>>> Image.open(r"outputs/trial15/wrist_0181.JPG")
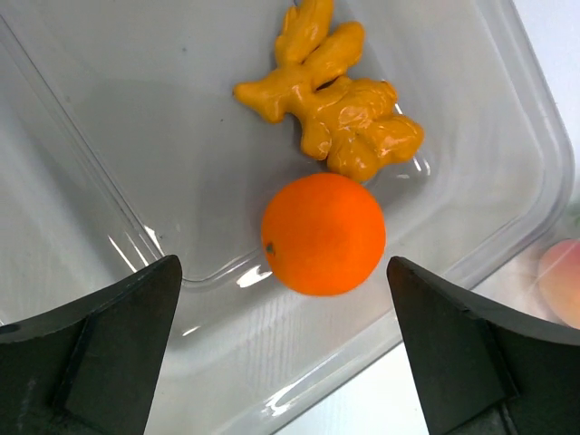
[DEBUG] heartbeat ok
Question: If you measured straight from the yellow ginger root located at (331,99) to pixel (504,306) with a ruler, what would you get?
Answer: 7.0 in

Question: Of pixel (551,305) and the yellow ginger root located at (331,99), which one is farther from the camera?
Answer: pixel (551,305)

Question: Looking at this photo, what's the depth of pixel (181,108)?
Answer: 9.5 in

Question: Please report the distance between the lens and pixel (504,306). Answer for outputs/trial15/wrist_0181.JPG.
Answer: 3.6 in

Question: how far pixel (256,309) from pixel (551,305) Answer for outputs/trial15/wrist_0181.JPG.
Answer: 9.6 in

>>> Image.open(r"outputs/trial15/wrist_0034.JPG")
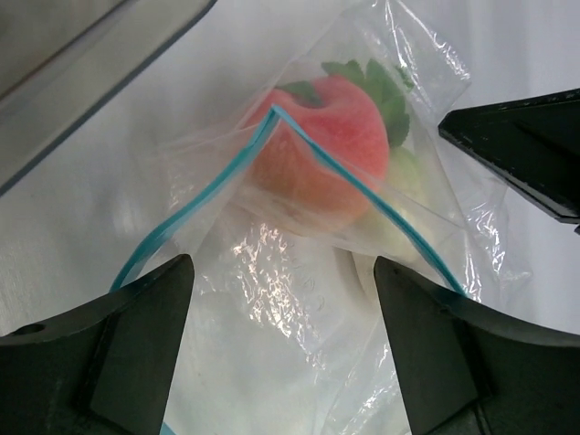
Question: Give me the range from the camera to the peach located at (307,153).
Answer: 6.7 in

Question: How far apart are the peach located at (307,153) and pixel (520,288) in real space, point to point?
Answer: 13.1 in

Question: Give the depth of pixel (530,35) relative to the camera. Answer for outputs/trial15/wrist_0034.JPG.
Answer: 14.1 in

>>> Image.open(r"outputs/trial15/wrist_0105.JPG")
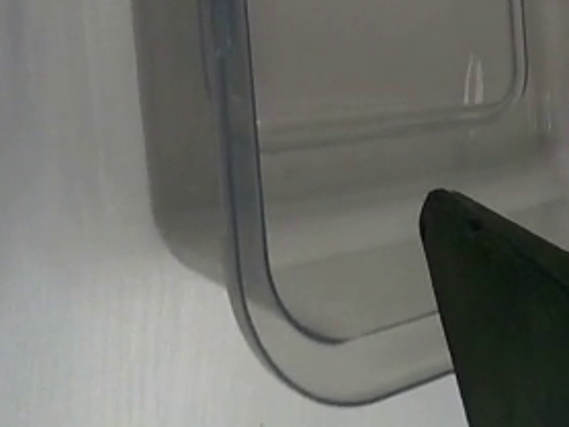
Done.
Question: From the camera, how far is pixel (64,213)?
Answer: 9.8 in

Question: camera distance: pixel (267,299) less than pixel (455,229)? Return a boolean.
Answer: false

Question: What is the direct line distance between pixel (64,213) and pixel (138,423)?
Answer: 3.0 in

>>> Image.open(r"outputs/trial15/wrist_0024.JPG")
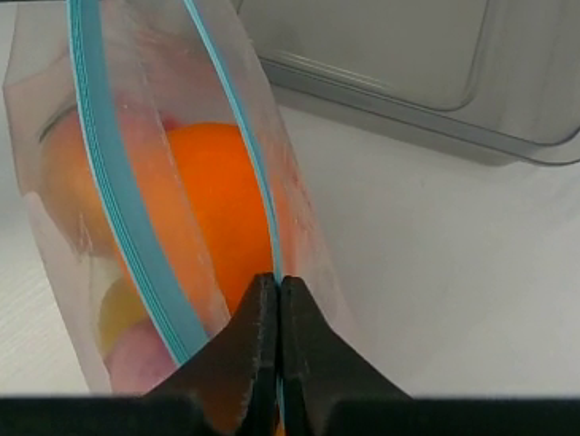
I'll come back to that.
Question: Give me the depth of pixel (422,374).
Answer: 15.5 in

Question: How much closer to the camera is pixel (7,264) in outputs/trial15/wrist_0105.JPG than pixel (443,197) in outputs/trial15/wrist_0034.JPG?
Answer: 2.2 in

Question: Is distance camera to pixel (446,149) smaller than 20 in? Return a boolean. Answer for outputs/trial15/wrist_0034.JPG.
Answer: true

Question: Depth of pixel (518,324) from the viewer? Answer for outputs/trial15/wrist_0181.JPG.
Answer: 3.1 in

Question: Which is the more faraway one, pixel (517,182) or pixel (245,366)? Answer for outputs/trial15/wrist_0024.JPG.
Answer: pixel (517,182)

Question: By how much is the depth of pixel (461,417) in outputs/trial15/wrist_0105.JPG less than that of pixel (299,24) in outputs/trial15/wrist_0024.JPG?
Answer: 2.8 in

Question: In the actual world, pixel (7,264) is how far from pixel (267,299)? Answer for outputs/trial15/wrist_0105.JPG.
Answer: 3.6 in

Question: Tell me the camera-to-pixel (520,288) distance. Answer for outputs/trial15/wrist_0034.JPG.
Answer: 14.8 in

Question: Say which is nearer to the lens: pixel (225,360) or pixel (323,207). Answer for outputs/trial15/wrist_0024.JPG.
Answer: pixel (225,360)

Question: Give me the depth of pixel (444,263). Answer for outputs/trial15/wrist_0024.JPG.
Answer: 16.2 in

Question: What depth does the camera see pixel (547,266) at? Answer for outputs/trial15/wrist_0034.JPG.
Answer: 16.0 in

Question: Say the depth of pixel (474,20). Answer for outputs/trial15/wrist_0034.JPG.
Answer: 12.1 in

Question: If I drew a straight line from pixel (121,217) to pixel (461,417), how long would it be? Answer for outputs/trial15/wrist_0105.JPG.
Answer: 7.7 in

